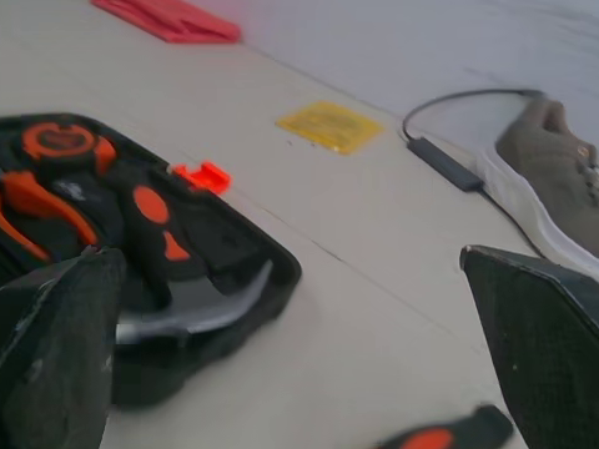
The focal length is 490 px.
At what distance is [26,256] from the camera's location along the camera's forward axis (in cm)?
23.9

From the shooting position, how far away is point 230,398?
9.08 inches

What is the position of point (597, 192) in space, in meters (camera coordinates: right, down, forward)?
(0.257, -0.028, 0.452)

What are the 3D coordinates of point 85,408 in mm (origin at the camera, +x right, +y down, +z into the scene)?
(-32, 28, 73)

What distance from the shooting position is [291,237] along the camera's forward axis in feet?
1.211

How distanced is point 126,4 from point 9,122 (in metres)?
0.519

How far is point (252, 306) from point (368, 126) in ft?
1.440

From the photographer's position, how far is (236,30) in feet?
2.702

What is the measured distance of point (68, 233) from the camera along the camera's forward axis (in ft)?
0.876

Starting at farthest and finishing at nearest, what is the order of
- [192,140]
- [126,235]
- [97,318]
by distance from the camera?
[192,140] > [126,235] > [97,318]

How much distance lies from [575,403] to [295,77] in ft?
2.382

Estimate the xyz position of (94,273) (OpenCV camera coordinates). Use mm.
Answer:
(-34, 8, 80)

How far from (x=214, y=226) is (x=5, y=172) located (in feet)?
0.440

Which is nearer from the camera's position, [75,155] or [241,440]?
[241,440]

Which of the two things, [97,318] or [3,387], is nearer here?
[3,387]

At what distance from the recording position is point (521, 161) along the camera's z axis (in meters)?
0.515

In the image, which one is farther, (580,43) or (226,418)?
(580,43)

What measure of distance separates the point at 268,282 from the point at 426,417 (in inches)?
4.20

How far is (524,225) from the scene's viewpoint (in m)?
0.487

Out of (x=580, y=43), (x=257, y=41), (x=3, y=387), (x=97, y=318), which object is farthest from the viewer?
(x=257, y=41)

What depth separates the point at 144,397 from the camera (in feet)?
0.686

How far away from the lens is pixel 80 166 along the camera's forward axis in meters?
0.325

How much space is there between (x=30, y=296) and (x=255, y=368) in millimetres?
195
